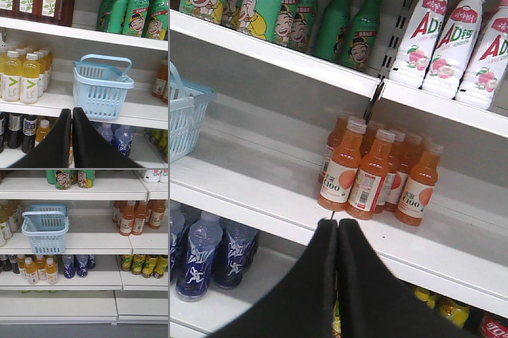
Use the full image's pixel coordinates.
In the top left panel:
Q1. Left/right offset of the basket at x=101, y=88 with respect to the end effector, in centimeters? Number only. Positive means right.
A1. +10

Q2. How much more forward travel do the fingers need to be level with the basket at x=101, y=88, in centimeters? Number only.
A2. 40

